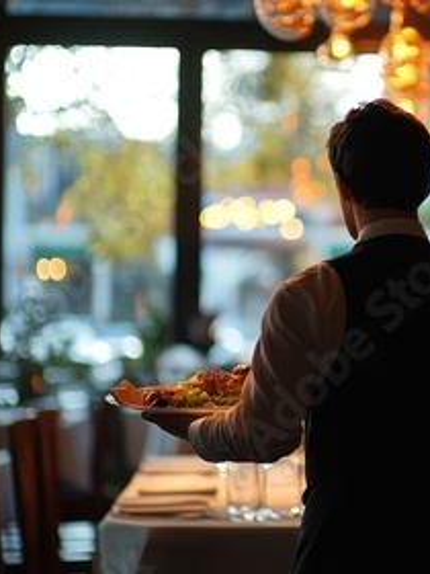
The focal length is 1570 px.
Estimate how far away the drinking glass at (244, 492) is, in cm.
390.6
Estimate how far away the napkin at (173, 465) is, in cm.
519.1
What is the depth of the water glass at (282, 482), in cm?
439.8
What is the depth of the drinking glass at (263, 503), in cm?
388.9
